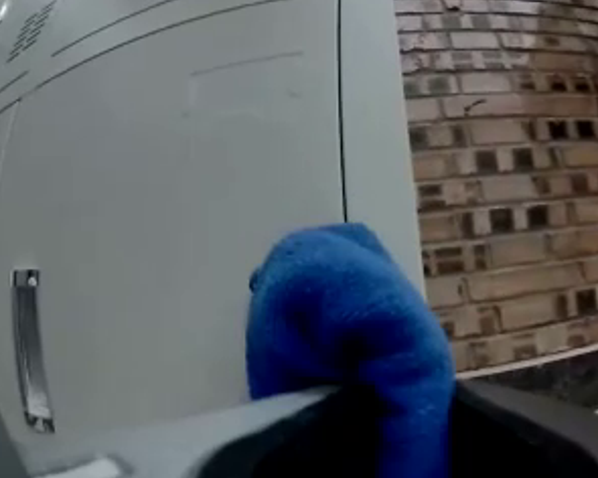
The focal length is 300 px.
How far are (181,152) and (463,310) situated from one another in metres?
0.513

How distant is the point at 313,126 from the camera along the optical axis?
5.66 inches

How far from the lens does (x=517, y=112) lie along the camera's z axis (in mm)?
499

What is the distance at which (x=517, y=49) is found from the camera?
51.6 cm

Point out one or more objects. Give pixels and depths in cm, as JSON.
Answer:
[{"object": "cloth", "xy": [400, 412], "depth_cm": 8.4}, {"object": "door", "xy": [175, 217], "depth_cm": 16.0}, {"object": "brick wall", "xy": [588, 120], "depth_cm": 44.2}]

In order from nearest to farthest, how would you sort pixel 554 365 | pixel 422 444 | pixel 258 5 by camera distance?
pixel 422 444 < pixel 258 5 < pixel 554 365

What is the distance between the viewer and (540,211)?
0.462 m

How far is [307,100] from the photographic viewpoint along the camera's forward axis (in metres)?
0.147

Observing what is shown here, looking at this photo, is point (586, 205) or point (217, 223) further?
point (586, 205)

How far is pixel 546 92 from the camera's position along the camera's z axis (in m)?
0.483

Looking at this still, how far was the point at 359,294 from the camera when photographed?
93 mm

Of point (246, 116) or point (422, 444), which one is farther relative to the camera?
point (246, 116)

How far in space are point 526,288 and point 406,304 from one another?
1.752ft

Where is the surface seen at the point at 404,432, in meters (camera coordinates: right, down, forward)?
(0.029, 0.061, 0.083)

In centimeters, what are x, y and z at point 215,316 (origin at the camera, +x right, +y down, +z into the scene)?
(-3.9, 3.6, 14.7)

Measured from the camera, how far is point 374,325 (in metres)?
0.089

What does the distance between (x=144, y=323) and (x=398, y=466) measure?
0.135 metres

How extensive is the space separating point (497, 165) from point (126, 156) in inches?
23.20
